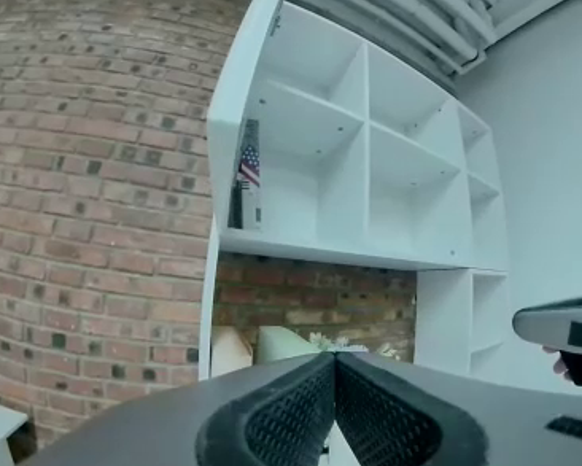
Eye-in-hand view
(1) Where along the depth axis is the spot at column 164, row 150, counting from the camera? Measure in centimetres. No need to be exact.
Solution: Around 66 cm.
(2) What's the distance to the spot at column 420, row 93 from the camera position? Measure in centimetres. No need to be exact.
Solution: Around 72 cm.
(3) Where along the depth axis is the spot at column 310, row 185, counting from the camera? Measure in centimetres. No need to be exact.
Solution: Around 72 cm.
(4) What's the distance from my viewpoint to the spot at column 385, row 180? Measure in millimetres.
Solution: Around 809 mm.
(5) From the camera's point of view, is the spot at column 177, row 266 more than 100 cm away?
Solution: No.
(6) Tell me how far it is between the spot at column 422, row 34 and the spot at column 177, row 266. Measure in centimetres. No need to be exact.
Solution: Around 163 cm.
